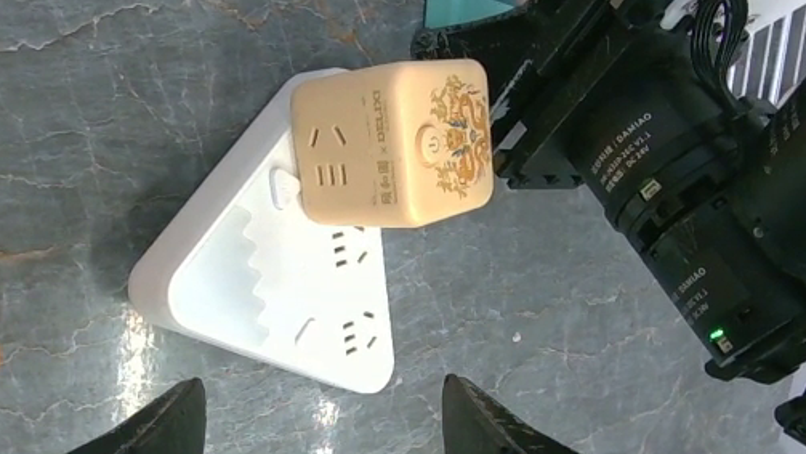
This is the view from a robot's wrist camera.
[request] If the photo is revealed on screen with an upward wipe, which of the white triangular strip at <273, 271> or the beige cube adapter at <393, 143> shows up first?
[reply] the white triangular strip
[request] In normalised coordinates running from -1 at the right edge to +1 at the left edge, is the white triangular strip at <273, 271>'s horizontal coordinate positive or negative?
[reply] positive
